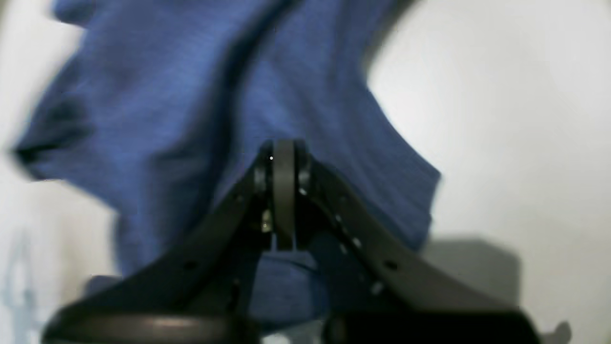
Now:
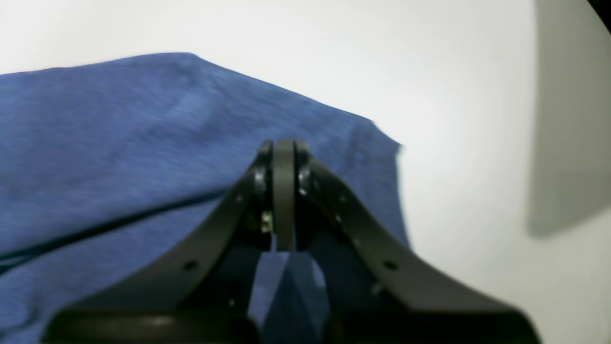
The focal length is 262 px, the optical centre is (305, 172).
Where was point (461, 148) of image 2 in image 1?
out of view
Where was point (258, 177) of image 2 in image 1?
on the gripper
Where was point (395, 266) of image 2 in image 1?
on the gripper
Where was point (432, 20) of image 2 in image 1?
out of view
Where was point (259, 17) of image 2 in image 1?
out of view
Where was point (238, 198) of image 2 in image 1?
on the gripper
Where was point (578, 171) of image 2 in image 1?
out of view
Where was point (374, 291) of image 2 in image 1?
on the gripper
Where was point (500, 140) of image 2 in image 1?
out of view
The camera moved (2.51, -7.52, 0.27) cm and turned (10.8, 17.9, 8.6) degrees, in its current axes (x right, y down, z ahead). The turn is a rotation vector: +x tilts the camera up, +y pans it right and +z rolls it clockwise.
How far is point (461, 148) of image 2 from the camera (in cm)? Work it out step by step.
Same point in image 1: out of view, so can't triangulate
Depth by eye ≈ 17.2 cm
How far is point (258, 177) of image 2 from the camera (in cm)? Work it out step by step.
Same point in image 1: it moves with the camera, so can't triangulate
Depth by eye ≈ 9.2 cm
